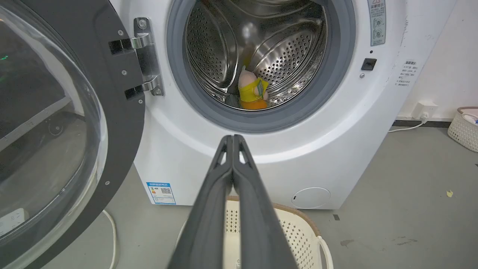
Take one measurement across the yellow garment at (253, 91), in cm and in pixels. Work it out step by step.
True span: about 10.4 cm
Edge pixels: (240, 97), (267, 85)
Span in pixels = sqrt((267 - 240)^2 + (97 - 85)^2) = 30 px
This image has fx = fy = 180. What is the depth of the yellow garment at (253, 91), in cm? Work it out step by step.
Depth = focal length * true span / span in pixels = 180 * 10.4 / 30 = 62.4 cm
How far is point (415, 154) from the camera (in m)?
0.83
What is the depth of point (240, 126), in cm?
42.8
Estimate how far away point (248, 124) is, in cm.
42.6
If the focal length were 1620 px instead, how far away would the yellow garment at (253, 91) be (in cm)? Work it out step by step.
Depth = focal length * true span / span in pixels = 1620 * 10.4 / 30 = 561.6 cm
